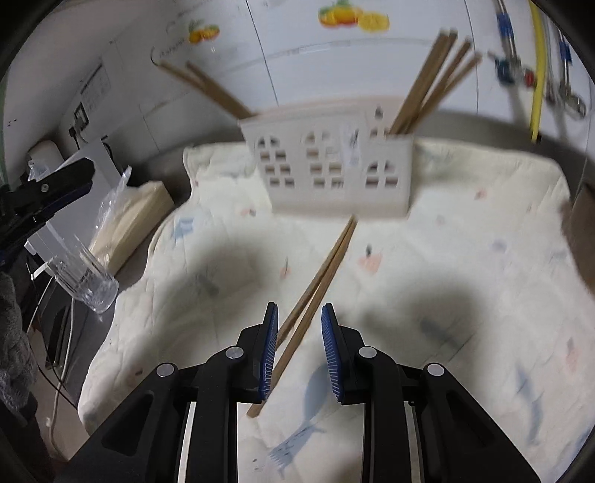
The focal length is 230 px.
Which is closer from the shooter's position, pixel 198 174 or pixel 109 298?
pixel 109 298

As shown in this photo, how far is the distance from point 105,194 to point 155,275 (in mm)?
316

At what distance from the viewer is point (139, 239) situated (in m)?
0.396

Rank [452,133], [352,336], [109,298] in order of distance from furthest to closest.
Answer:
[109,298]
[452,133]
[352,336]

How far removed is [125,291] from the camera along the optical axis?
10.85 inches

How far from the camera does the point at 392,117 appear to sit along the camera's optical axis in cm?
21.8

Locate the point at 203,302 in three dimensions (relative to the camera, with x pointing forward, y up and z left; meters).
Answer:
(0.244, -0.057, 0.106)

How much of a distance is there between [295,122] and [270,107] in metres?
0.171

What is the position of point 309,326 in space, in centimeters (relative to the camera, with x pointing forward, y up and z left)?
(19.7, -6.6, -1.1)

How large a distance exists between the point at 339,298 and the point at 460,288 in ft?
0.402

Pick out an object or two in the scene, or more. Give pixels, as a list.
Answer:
- clear glass (87, 281)

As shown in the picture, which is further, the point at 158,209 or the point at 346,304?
the point at 158,209

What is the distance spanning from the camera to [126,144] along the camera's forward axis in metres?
0.447

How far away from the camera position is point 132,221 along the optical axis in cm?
37.6

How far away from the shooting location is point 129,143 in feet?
1.456

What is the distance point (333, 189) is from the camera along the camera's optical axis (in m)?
0.260

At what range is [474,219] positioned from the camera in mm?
232

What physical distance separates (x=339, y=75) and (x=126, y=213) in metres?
0.482
